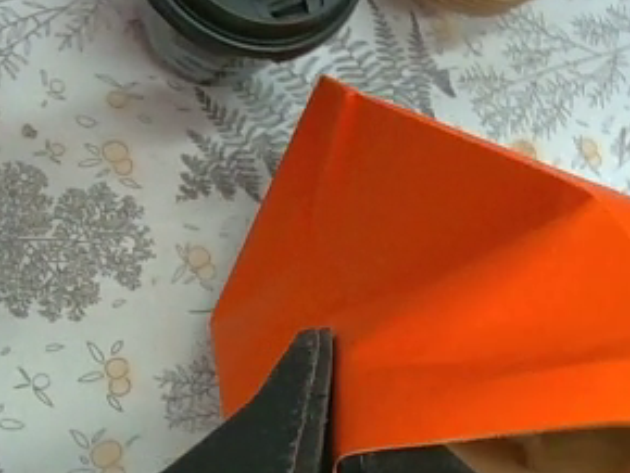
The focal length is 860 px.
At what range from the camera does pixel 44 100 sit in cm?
37.7

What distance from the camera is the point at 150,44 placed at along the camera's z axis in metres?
0.396

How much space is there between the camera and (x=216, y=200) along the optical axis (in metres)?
0.396

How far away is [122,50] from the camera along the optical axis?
39.1 centimetres

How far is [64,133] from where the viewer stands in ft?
1.239

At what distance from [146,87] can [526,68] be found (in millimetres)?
206

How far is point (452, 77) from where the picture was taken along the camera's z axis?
1.466 ft

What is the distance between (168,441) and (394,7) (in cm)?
24.2

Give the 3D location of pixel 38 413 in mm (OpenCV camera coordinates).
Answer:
(-116, 74, 359)

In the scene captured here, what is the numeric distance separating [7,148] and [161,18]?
107 mm

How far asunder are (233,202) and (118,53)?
0.085 m

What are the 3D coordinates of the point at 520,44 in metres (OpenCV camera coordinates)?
(0.112, -0.105, 0.463)

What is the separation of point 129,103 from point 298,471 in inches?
12.74

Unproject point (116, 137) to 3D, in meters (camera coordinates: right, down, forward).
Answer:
(-0.089, -0.044, 0.385)

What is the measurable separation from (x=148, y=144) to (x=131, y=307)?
0.074 m

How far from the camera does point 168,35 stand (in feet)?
1.108

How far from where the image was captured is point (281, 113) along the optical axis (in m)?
0.410

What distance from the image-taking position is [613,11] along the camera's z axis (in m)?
0.488
